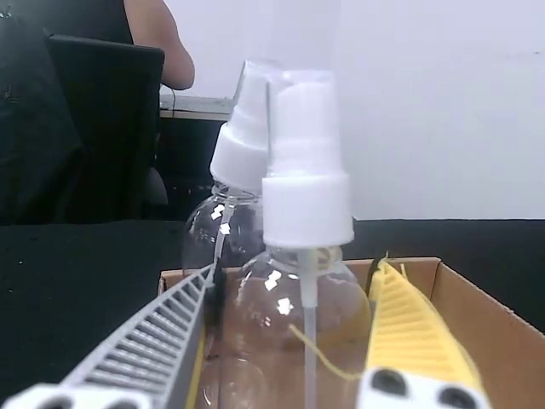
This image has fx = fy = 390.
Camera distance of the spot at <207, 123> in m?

1.298

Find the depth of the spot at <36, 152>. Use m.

0.455

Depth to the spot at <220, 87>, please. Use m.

1.523

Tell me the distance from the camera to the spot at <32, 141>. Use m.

0.451

